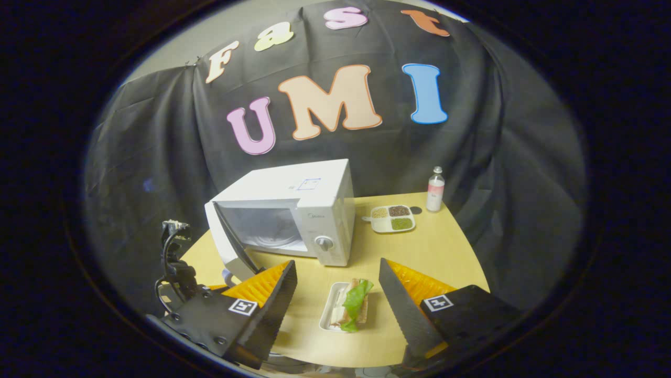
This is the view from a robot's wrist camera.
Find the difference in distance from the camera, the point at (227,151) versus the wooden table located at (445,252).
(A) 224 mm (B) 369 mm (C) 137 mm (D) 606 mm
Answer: (B)
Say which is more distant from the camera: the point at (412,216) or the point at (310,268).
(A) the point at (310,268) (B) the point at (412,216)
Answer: (B)
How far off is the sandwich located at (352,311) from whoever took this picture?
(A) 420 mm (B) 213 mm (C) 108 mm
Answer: (B)
